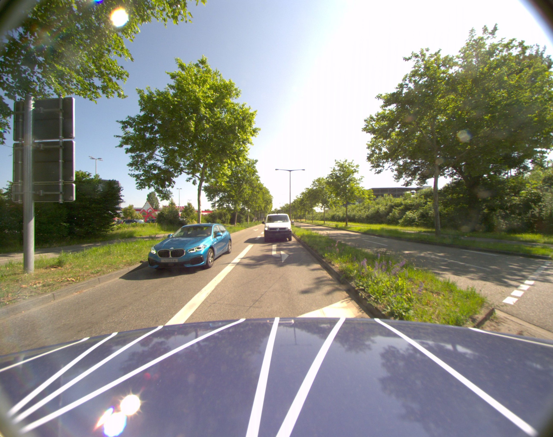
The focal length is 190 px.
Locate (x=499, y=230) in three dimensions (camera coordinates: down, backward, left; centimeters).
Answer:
(94, -1831, -2089)

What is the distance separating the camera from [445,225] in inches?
1001

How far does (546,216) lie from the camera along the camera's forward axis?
612 inches

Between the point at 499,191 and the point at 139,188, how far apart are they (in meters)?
32.1

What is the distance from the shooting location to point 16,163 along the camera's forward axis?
545 cm

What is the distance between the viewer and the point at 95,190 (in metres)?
14.1

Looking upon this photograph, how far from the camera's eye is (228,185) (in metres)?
31.3

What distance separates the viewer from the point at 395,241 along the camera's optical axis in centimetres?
1547

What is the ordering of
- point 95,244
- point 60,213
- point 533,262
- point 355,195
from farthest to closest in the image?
1. point 355,195
2. point 95,244
3. point 60,213
4. point 533,262

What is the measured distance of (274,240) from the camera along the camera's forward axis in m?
14.5

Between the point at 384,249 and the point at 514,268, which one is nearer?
the point at 514,268

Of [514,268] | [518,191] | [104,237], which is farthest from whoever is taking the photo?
[518,191]

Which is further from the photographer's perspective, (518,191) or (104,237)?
(518,191)

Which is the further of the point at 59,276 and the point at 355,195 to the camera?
the point at 355,195

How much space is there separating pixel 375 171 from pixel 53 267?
1980 cm

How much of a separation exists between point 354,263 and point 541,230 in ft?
72.5

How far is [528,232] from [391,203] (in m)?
24.8

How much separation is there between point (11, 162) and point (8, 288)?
12.0 ft

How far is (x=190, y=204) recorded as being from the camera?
160ft

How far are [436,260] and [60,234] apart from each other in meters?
20.5

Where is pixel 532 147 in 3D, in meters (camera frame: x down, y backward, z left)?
(-3.90, -10.38, -13.61)

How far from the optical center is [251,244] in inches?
498

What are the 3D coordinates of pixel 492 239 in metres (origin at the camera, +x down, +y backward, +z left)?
(1.52, -15.97, -17.64)
